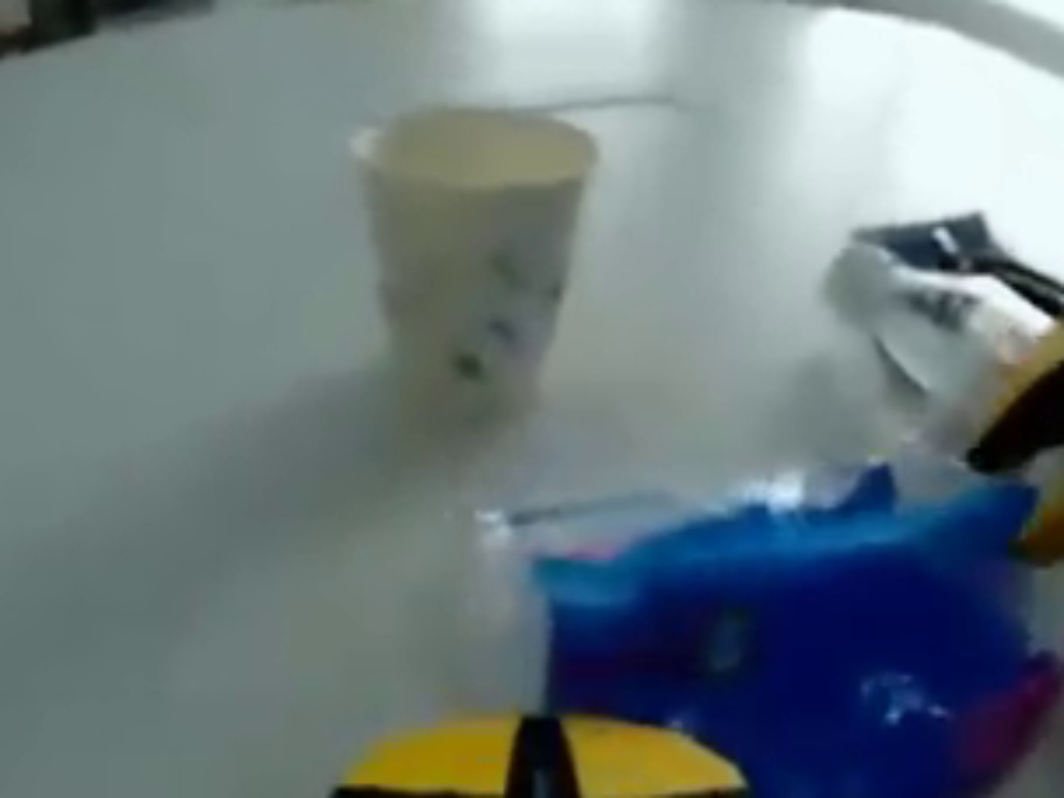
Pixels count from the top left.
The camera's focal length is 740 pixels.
Report the longest visible dimension of the paper cup at column 477, row 250. (in centimeters)
10.2cm
How wide is the paper cup at column 477, row 250, so I know how far to open the claw in centimeters?
5.5cm
What is the depth value of the blue plastic packet at column 824, row 652 in centimeters?
12.9cm
Can you tell how far the white round table at column 89, row 456 is from the camera in centimeters?
20.2cm
